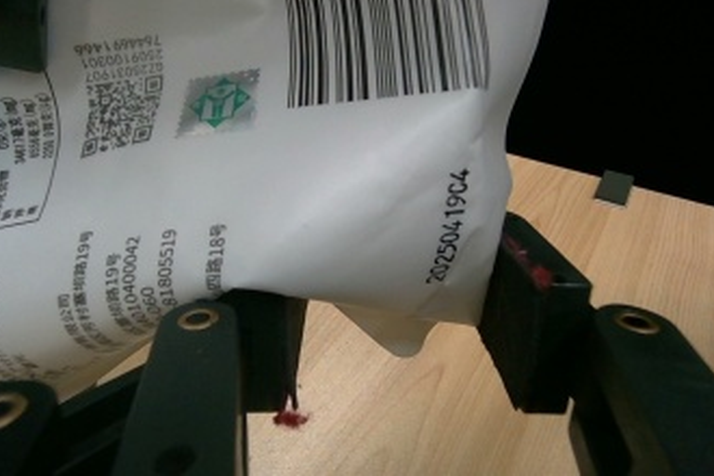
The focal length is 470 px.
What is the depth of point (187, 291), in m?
0.07
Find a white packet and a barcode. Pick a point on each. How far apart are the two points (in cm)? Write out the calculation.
White packet: at (275, 200), depth ≈ 6.7 cm
Barcode: at (388, 35), depth ≈ 6.7 cm
Difference in the image plane ≈ 2.8 cm
Depth difference = 6.7 - 6.7 = 0.0 cm
Total distance = sqrt(difference in the image plane^2 + depth difference^2) = sqrt(2.8^2 + 0.0^2) = 2.8 cm
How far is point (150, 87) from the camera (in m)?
0.07
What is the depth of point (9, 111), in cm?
7.4
